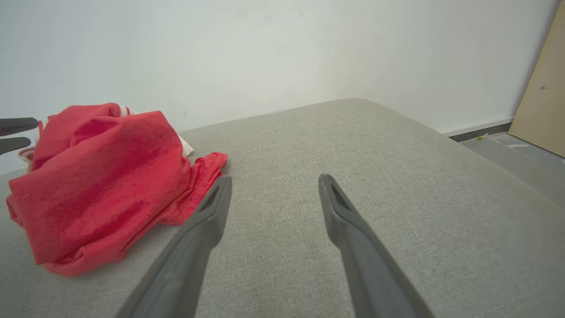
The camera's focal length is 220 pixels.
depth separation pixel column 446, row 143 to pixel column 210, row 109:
32.4 centimeters
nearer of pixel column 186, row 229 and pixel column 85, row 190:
pixel column 186, row 229
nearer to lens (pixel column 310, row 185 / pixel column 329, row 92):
pixel column 310, row 185
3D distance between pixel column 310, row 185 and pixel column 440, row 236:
14.0 centimeters
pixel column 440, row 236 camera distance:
20.2 centimeters
